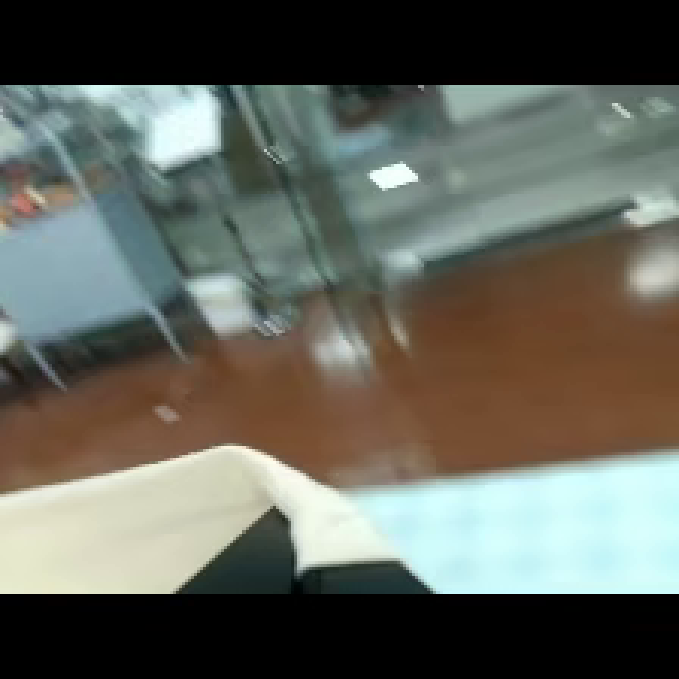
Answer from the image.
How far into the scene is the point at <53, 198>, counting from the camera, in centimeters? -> Around 294.6 centimeters.
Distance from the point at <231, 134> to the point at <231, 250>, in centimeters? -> Around 50.8 centimeters.
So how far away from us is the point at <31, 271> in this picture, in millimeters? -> Around 2987 millimeters.
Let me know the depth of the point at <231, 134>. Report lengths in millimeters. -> Around 2872 millimeters.
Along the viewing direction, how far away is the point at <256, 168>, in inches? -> Around 115.4 inches.
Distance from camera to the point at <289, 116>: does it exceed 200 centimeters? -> Yes.
